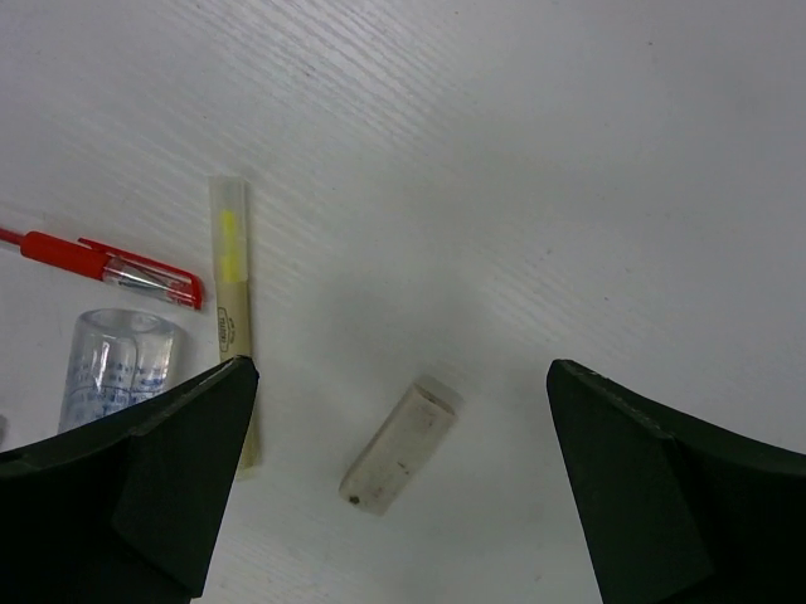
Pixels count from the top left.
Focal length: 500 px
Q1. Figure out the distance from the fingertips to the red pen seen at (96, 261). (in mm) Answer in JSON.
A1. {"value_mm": 120}

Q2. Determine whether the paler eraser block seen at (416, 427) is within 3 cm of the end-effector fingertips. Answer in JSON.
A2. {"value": false}

